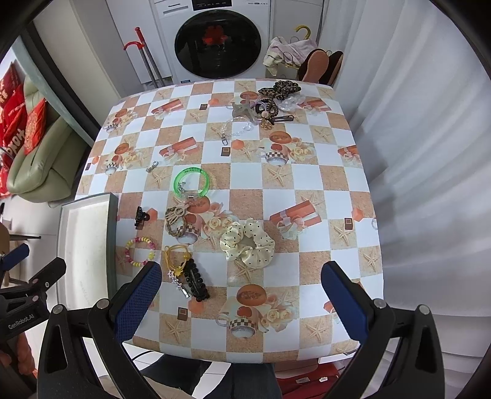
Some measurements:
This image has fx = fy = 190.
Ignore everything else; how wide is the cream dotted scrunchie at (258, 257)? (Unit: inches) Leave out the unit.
3.8
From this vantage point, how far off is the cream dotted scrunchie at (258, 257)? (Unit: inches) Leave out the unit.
12.5
